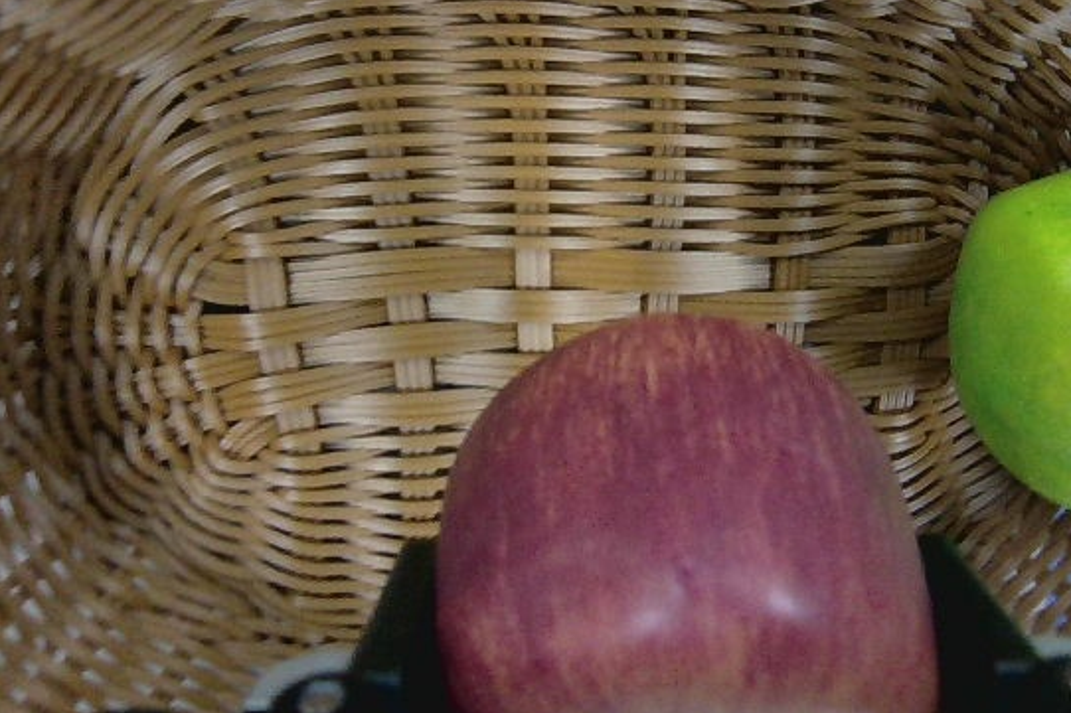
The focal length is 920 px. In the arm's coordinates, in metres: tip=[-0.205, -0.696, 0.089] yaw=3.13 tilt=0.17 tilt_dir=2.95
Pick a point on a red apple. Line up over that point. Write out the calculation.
Red apple: pixel (680, 534)
Going straight down, the gripper lands at: (602, 435)
Error right in the image ~ -0.008 m (measured in the arm's xy plane; from this camera angle, the point appears right of the landing spot)
Error up in the image ~ 0.027 m (measured in the arm's xy plane; from this camera angle, the point appears below the landing spot)
Image right, in the arm's axes = (cos(yaw), sin(yaw)) = (cos(3.13), sin(3.13)) = (-1.000, 0.012)
Image up, in the arm's axes = (-sin(yaw), cos(yaw)) = (-0.012, -1.000)
Move = error right * image right + error up * image up = -0.008 * (-1.000, 0.012) + 0.027 * (-0.012, -1.000) = (0.008, -0.027) m
Target = tip + move = (-0.205, -0.696) + (0.008, -0.027) = (-0.197, -0.723) m
Distance to move = sqrt(0.008**2 + (-0.027)**2) = 0.028 m
Lined up already (within 0.02 m)? 0.028 >= 0.02, so no
